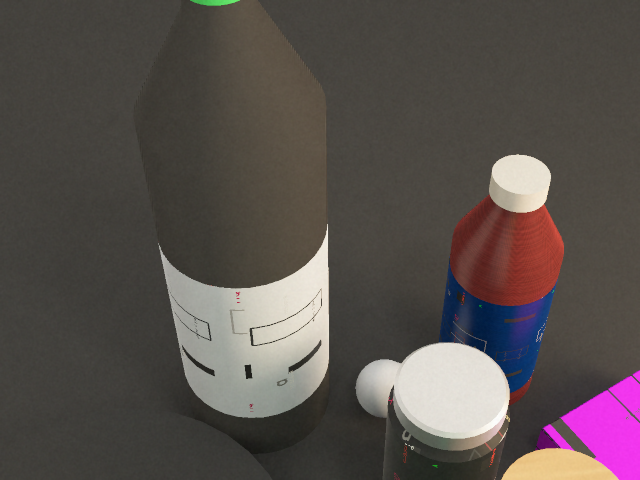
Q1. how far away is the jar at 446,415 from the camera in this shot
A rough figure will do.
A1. approx. 456 mm

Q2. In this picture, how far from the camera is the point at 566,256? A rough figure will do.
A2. approx. 678 mm

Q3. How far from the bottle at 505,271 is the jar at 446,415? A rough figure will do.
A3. approx. 90 mm

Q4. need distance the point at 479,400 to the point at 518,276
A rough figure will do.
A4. approx. 77 mm

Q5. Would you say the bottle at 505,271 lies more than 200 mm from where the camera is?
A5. yes

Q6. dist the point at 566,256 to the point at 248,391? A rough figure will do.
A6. approx. 276 mm

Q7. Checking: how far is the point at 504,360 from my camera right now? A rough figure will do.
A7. approx. 553 mm

